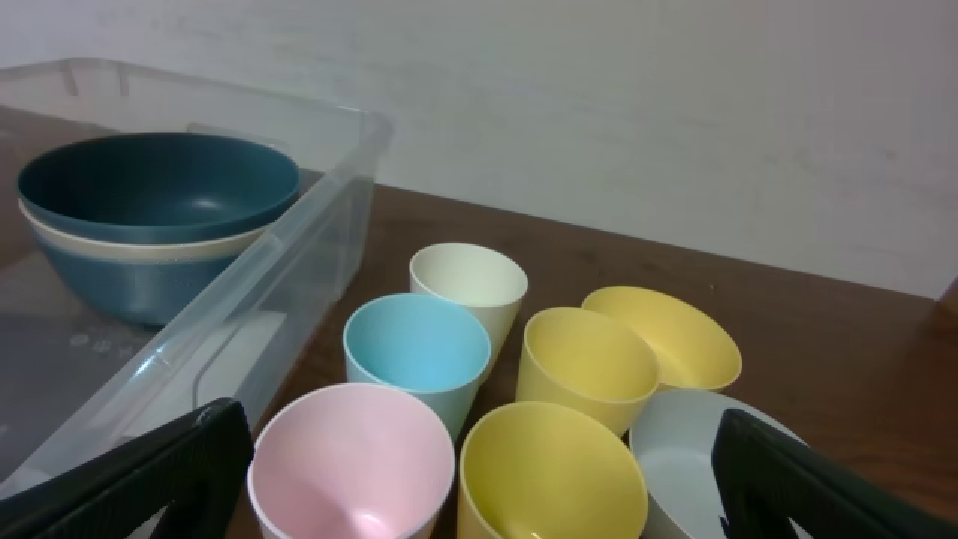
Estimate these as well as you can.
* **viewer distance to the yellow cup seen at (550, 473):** 24 cm
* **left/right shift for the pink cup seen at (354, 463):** left 6 cm
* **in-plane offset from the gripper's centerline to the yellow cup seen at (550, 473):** right 4 cm, then down 12 cm
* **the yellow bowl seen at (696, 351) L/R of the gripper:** right
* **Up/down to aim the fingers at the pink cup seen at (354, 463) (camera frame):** down
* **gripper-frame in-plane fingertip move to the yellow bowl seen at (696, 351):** right 18 cm, then down 15 cm
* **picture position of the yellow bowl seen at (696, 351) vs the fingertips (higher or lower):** higher
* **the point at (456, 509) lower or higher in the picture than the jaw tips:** lower
